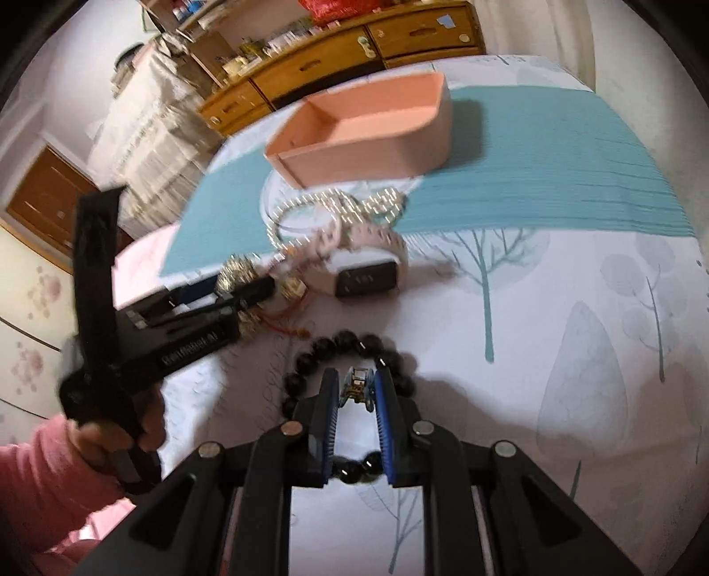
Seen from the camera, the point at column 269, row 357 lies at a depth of 19.0 centimetres.
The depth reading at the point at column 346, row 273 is 17.6 centimetres.
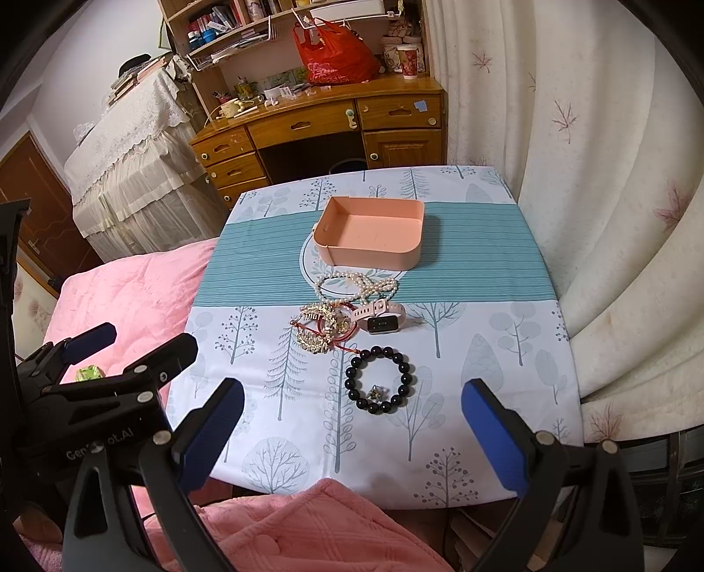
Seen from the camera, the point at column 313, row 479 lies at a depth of 28.6 centimetres.
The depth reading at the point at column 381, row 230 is 47.4 centimetres.
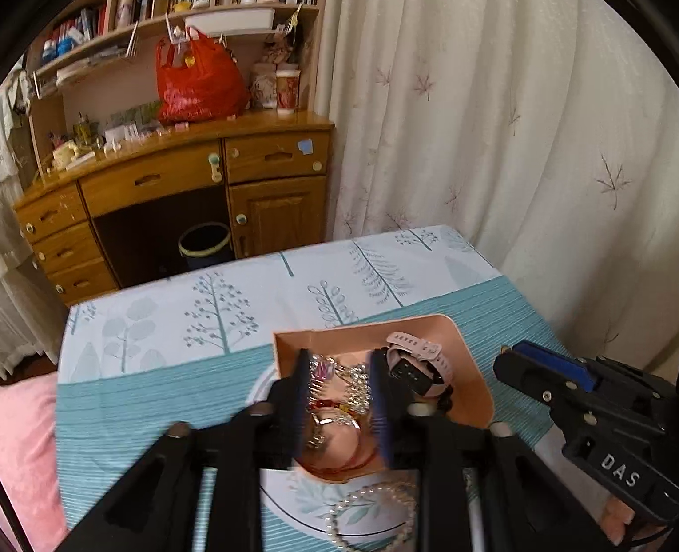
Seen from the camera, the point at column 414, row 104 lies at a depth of 48.5 centimetres.
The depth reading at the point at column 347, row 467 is 18.3 centimetres.
